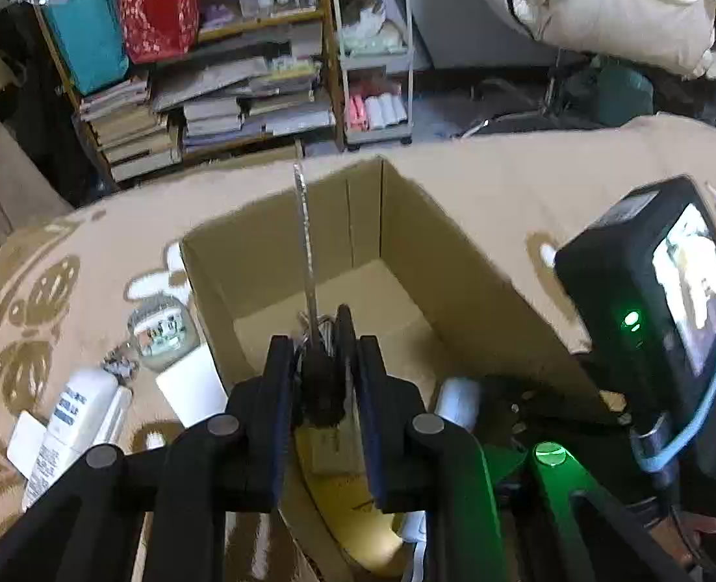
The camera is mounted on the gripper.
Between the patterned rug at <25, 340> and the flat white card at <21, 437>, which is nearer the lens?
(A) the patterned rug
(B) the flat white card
B
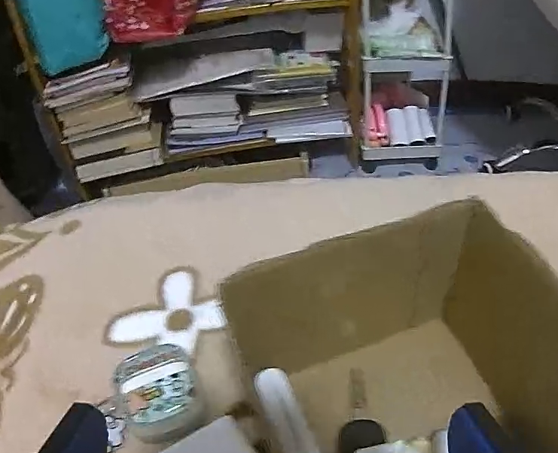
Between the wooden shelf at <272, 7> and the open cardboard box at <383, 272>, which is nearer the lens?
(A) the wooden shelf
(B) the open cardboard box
B
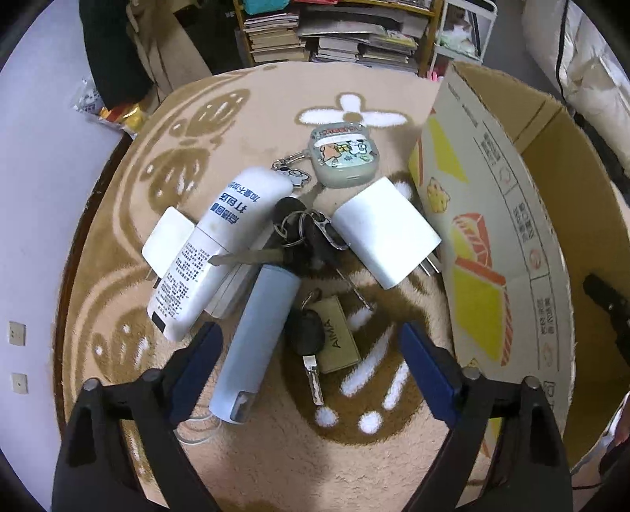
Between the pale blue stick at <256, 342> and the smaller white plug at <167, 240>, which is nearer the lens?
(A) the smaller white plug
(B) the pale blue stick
B
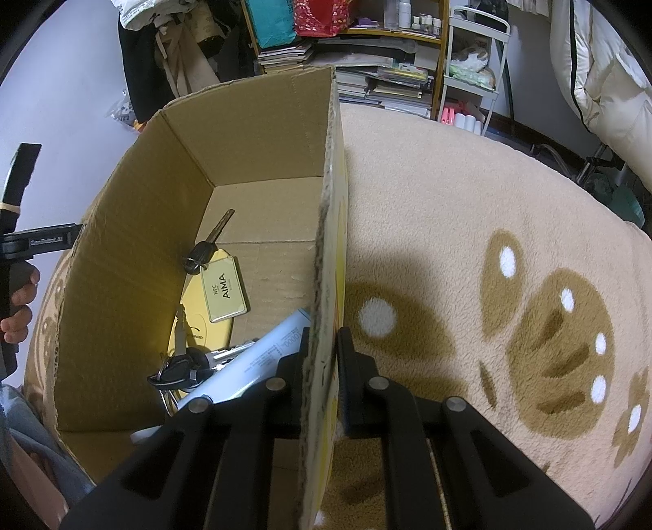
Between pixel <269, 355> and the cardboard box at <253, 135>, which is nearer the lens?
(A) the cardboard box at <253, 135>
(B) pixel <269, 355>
B
